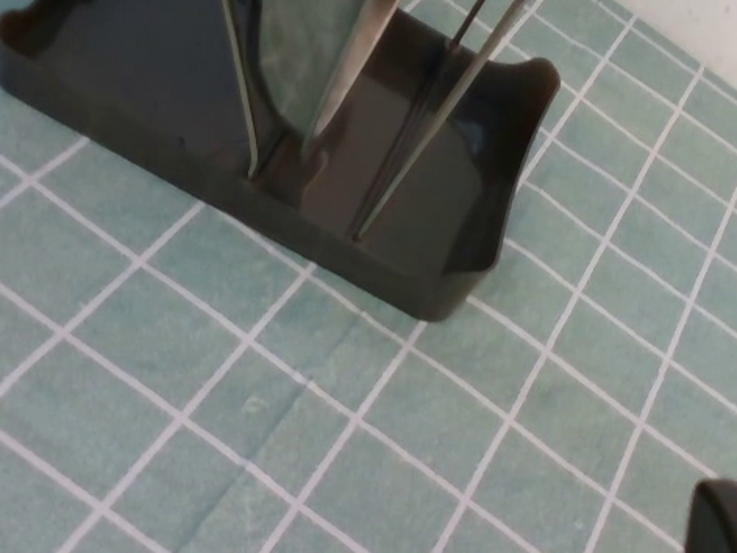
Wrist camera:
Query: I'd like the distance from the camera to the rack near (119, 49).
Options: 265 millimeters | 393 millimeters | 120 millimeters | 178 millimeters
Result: 393 millimeters
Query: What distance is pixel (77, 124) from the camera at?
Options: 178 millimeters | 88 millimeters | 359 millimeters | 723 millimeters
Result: 359 millimeters
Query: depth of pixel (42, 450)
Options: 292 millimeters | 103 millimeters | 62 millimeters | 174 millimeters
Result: 292 millimeters
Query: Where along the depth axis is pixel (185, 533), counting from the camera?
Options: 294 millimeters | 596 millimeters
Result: 294 millimeters
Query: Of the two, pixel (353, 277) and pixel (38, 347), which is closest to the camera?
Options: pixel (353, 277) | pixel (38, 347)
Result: pixel (38, 347)
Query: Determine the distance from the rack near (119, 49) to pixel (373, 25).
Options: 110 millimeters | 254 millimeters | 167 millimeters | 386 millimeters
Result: 167 millimeters
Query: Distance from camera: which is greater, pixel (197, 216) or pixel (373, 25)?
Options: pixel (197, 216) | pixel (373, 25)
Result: pixel (197, 216)
